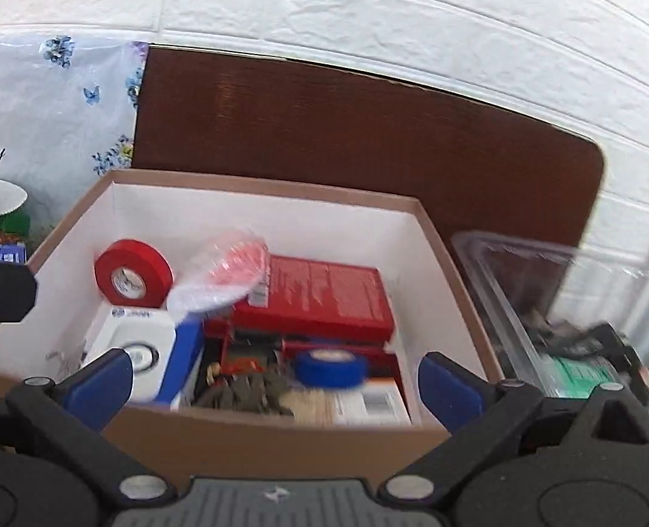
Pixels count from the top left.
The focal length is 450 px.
[request] Compare the spot at x=614, y=18 with the spot at x=60, y=456: which one is closer to the camera?
[1] the spot at x=60, y=456 [2] the spot at x=614, y=18
[reply] 1
[request] whether the spot at x=273, y=377 is farther from the viewer than the spot at x=390, y=186
[1] No [2] Yes
[reply] 1
[request] Is the spot at x=93, y=82 nearer than 800 millimeters to the camera or not?
[1] Yes [2] No
[reply] 1
[request] What depth does the camera see the spot at x=211, y=487 at?
[1] 57 millimeters [2] 113 millimeters
[reply] 1
[request] how far apart the spot at x=273, y=377 and the spot at x=614, y=18
[1] 520 millimeters [2] 1033 millimeters
[reply] 1
